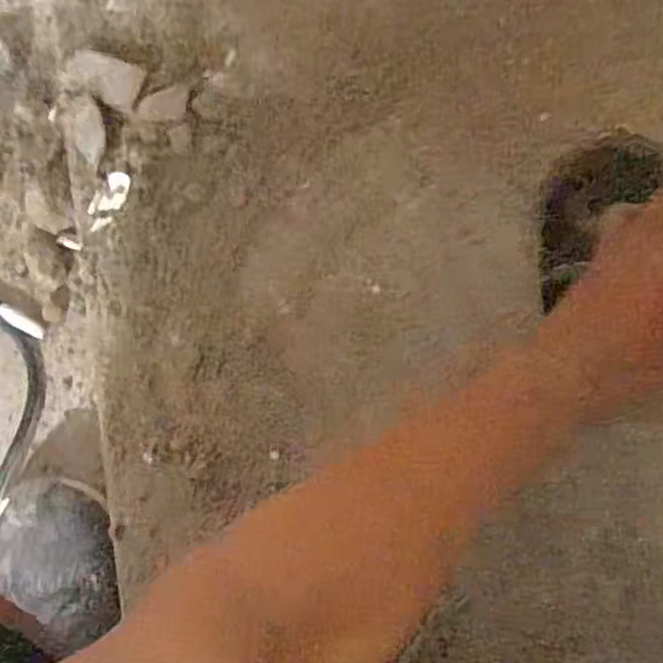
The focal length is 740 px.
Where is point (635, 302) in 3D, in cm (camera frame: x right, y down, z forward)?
(20.2, -1.8, 49.5)

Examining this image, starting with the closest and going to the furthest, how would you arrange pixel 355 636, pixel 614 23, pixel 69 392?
pixel 355 636
pixel 614 23
pixel 69 392

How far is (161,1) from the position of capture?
50.8 cm

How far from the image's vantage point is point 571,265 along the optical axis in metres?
0.499

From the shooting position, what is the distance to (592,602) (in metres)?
0.478

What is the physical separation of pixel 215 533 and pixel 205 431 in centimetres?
6.8

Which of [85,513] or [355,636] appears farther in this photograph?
[85,513]

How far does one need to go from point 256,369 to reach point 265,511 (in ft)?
0.308

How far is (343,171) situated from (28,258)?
251 millimetres

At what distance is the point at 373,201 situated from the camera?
0.500 m

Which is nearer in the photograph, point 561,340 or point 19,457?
point 561,340

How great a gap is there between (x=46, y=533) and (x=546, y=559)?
35.5cm

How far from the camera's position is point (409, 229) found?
1.630 feet

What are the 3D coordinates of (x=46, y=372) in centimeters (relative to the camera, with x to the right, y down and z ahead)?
(-21.9, 3.2, 57.0)

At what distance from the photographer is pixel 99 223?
49.1 cm

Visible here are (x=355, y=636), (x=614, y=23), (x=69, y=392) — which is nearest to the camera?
(x=355, y=636)

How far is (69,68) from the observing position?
495 millimetres

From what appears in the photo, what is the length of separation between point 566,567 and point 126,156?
1.306ft

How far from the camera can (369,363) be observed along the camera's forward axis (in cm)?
49.2

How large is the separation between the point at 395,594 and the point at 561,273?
0.240 metres

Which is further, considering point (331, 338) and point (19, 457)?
point (19, 457)

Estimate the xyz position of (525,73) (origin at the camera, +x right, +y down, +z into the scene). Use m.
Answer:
(0.129, -0.169, 0.512)

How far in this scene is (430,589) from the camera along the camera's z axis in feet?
1.571
